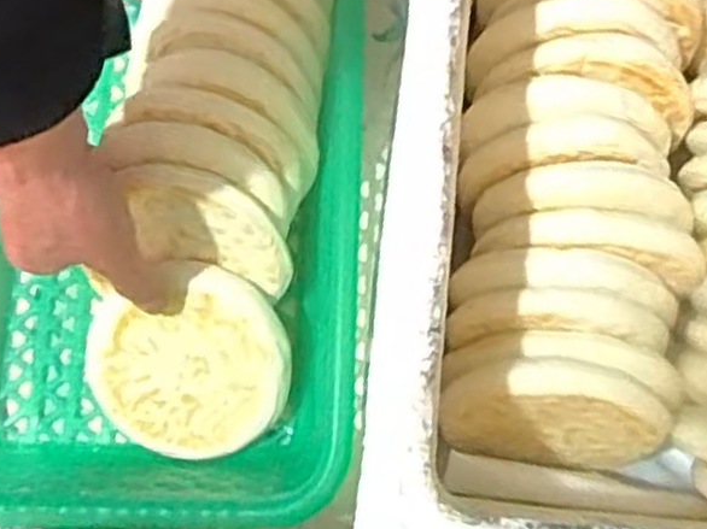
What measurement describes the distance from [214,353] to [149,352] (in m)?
0.04

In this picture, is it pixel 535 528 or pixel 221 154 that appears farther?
pixel 221 154

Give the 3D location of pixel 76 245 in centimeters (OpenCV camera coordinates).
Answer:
(-13.3, -0.9, 43.3)

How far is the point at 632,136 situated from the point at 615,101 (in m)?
0.02

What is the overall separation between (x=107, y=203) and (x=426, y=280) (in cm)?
18.2

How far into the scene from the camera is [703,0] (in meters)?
0.49

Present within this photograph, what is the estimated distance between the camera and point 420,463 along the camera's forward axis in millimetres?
321

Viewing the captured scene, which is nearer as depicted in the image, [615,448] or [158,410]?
[615,448]

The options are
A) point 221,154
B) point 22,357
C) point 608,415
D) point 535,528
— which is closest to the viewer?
point 535,528

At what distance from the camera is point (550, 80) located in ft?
1.47

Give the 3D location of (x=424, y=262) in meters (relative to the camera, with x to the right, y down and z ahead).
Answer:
(0.027, -0.001, 0.341)

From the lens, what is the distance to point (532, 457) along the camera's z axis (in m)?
0.48

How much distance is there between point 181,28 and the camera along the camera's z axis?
0.52 metres

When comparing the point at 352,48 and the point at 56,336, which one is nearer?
the point at 352,48

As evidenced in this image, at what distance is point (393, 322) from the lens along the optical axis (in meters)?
0.34

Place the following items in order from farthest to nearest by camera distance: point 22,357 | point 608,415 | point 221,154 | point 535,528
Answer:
point 22,357 → point 221,154 → point 608,415 → point 535,528

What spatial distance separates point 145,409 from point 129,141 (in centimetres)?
16.0

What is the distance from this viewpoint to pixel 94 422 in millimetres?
567

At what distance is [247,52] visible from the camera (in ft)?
1.67

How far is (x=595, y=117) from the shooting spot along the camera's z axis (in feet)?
1.45

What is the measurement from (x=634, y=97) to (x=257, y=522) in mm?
290

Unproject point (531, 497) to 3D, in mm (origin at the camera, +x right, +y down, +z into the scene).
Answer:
(88, 116, 444)
